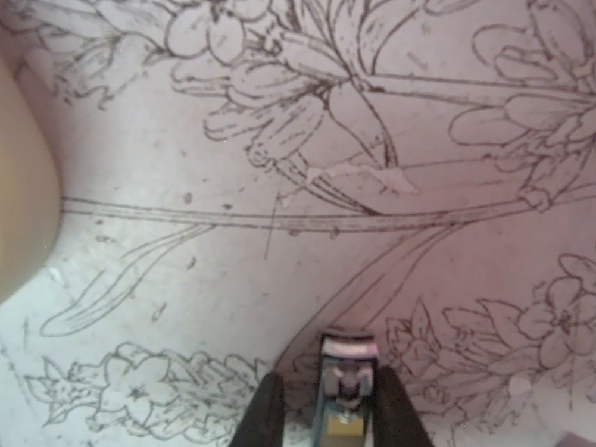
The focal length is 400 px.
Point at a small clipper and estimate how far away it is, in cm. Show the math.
Pixel: (348, 353)
Edges: (313, 428), (366, 434)
Size in the image = √((366 - 313)² + (434 - 428)²) = 53 px
Real size ≈ 1.2 cm
Depth = focal length × real size / size in the image = 400 × 1.2 / 53 = 9.1 cm
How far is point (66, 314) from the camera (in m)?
0.09
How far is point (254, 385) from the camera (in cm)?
9.6
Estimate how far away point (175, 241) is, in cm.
8.7
